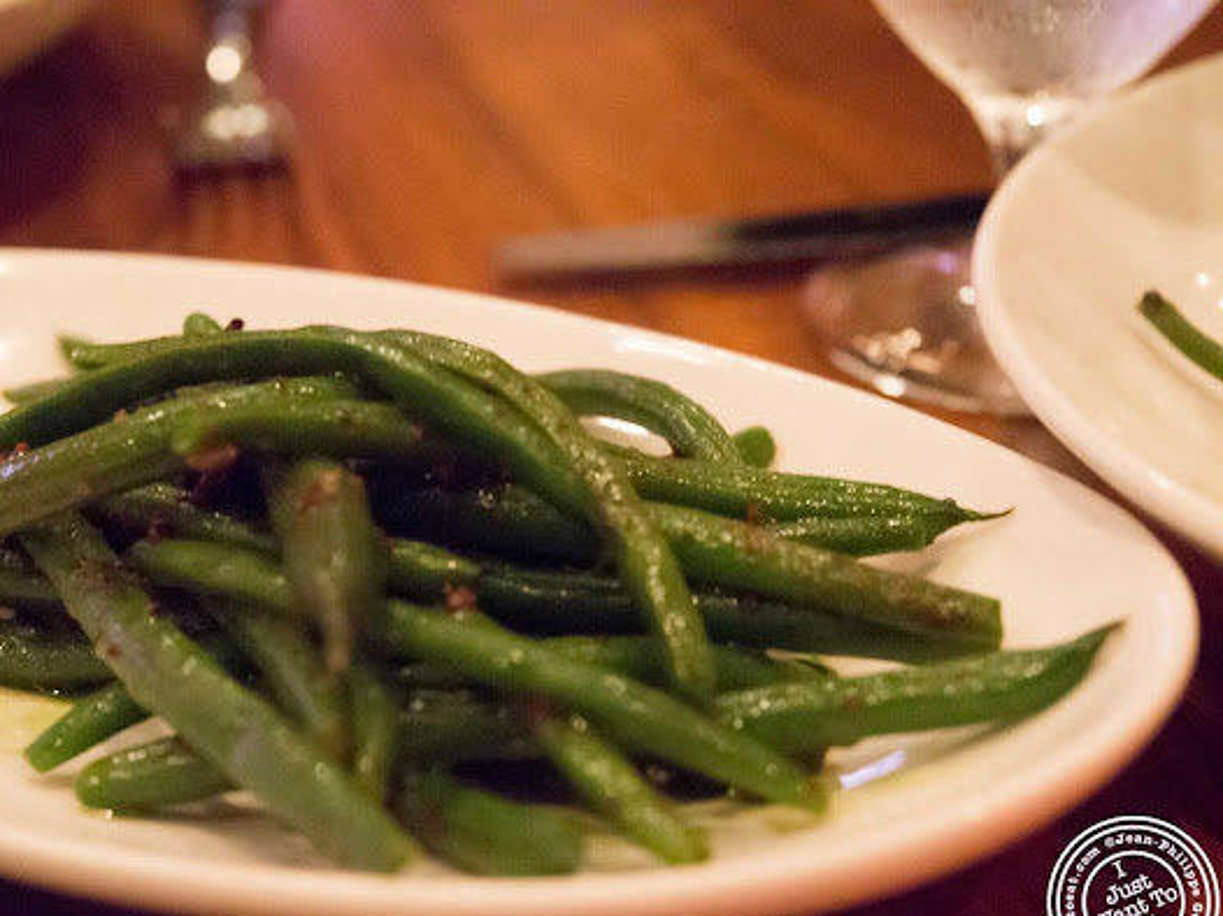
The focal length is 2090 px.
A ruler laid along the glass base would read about 2.4 inches.
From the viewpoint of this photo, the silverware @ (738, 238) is 21.4 inches away.
